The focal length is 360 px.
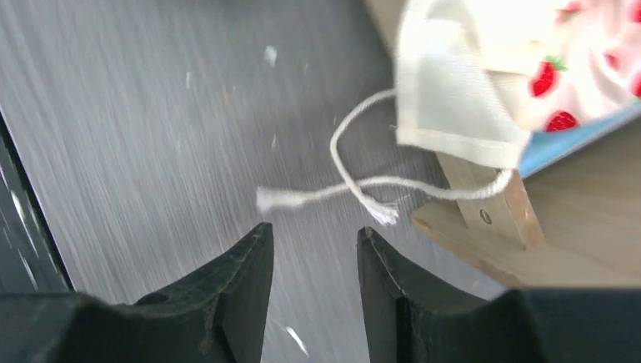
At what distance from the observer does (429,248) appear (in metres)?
0.31

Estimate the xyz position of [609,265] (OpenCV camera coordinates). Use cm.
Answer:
(12.3, 3.6, 15.0)

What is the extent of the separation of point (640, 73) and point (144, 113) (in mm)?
288

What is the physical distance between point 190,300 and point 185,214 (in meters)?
0.22

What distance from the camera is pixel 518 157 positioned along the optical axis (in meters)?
0.17

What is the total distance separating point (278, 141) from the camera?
0.28 m

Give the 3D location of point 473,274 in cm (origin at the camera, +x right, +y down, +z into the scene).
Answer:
(13.8, 8.3, 32.2)

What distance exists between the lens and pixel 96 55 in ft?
0.83

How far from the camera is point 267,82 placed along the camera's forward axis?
272mm

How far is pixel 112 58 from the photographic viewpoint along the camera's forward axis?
254mm

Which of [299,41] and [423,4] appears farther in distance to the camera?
[299,41]

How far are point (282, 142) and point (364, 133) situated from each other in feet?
0.22

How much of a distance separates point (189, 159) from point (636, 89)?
265 millimetres

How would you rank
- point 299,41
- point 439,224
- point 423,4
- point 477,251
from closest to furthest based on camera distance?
point 423,4
point 477,251
point 439,224
point 299,41

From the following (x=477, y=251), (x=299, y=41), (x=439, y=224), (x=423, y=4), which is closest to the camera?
(x=423, y=4)

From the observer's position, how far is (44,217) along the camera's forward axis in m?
0.26

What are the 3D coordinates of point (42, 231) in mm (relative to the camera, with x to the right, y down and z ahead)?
(-204, 37, 262)

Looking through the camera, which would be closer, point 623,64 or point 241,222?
point 623,64

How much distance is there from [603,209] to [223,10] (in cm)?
26.9

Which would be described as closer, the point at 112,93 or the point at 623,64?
the point at 623,64

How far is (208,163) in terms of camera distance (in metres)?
0.27

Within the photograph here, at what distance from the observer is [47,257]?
26.5 centimetres

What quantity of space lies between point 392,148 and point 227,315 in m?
0.24
